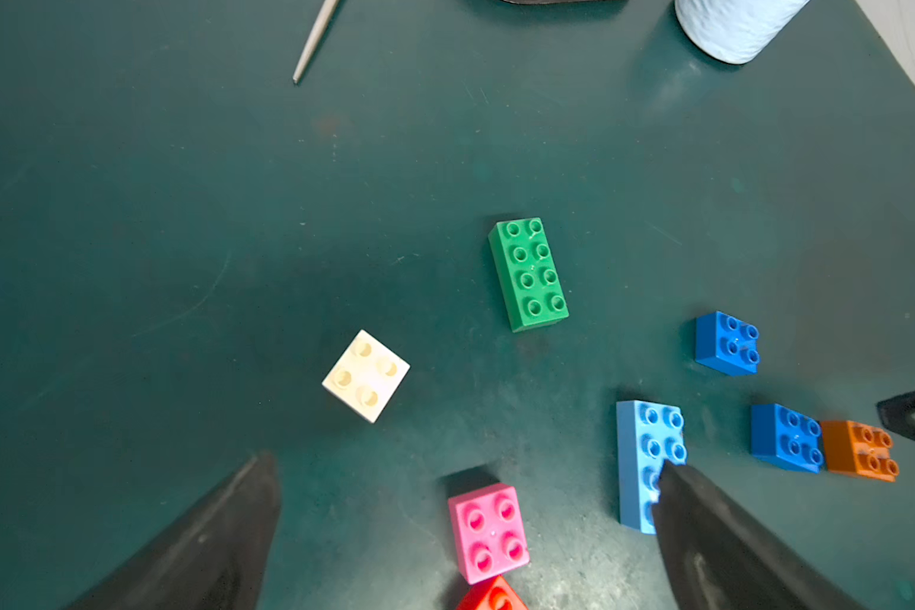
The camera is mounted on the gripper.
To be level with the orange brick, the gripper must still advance 5 inches.
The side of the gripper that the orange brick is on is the right.
